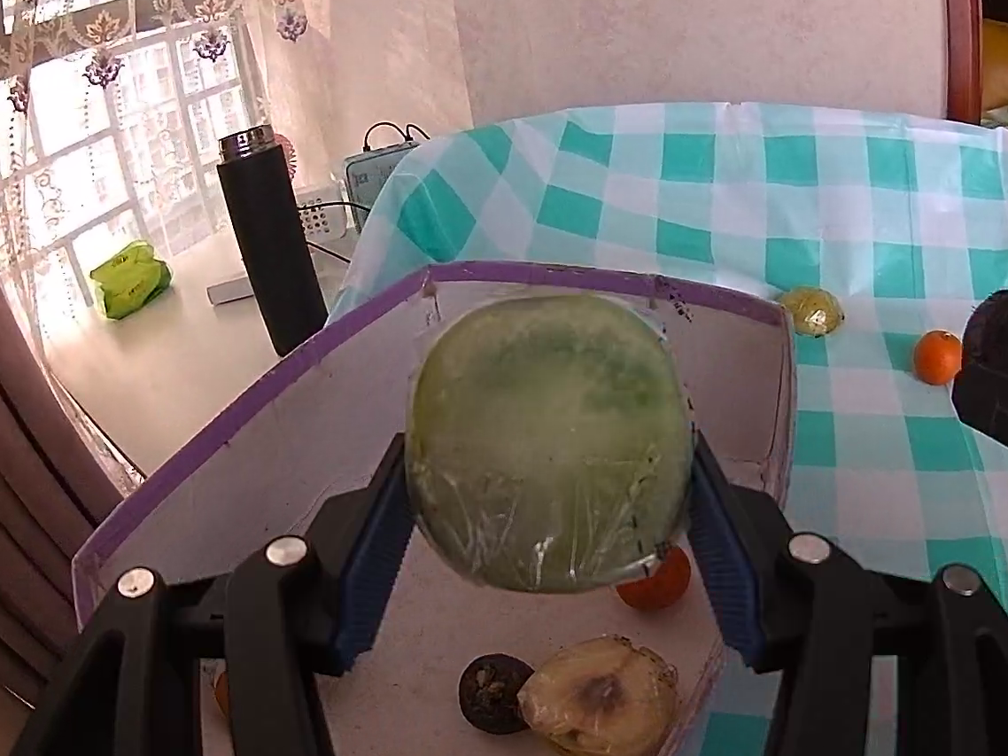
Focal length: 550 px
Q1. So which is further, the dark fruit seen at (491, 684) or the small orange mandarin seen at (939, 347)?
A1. The small orange mandarin

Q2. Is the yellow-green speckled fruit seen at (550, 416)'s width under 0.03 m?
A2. No

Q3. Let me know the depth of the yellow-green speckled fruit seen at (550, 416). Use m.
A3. 0.096 m

